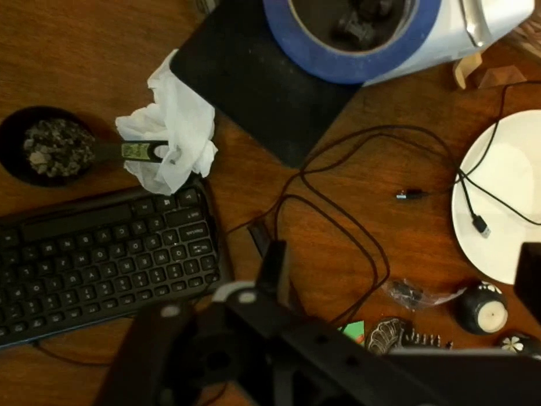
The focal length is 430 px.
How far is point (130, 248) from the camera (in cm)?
47.1
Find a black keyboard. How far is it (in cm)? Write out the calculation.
Position in the image: (56, 269)
Opposite edges: (62, 204), (91, 322)
Size in the image = √((91 - 62)² + (322 - 204)²) = 122 px
Actual size ≈ 13.3 cm
Distance = focal length · actual size / size in the image = 430 · 13.3 / 122 = 46.9 cm
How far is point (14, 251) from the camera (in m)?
0.453
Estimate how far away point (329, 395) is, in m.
0.081
